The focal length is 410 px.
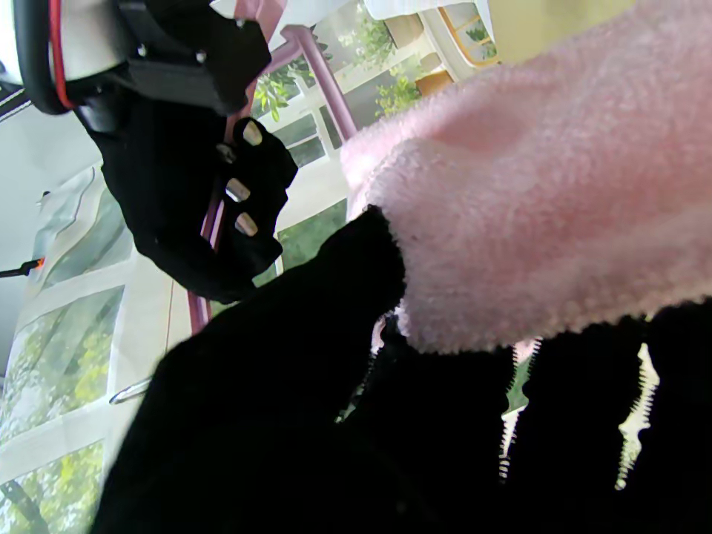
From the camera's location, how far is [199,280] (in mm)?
229

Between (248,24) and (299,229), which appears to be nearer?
(248,24)

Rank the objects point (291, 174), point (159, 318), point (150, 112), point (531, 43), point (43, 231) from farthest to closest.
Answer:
1. point (43, 231)
2. point (159, 318)
3. point (531, 43)
4. point (291, 174)
5. point (150, 112)

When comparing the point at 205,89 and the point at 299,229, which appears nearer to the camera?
the point at 205,89

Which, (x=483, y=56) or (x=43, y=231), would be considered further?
(x=43, y=231)

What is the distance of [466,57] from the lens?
84.1cm

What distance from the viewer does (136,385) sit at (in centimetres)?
72.8

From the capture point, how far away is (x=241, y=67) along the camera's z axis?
17.1 centimetres

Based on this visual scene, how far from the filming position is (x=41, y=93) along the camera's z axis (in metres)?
0.180

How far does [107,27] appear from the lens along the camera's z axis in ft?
0.554

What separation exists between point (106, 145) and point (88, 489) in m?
0.636

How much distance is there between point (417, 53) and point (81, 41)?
3.049ft

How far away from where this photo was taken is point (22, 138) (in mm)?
1067

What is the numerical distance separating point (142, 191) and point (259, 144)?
0.245 ft

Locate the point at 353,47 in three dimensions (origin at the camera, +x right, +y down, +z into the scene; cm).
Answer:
(-0.2, -49.2, 91.7)

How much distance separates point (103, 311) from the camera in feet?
2.796

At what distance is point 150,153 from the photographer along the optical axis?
0.213 metres

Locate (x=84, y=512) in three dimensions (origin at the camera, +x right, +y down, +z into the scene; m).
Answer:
(-0.384, 0.351, 0.628)

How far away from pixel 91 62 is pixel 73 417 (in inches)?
29.11

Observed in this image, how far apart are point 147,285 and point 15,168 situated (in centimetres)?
57.4

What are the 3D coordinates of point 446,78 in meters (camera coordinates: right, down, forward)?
(0.202, -0.420, 0.883)

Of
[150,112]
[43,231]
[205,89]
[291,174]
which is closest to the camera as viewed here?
[205,89]

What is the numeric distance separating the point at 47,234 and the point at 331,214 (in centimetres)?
72.9
